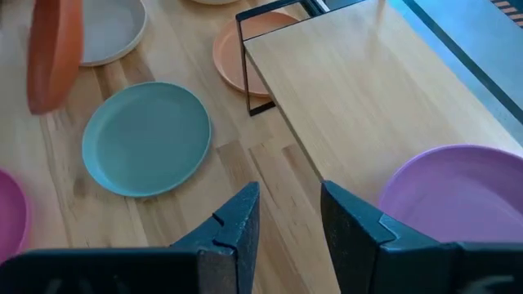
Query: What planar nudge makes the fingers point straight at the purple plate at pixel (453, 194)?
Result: 16.0 centimeters right; 7.0 centimeters down
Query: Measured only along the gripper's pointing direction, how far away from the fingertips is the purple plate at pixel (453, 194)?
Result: About 11.6 centimeters
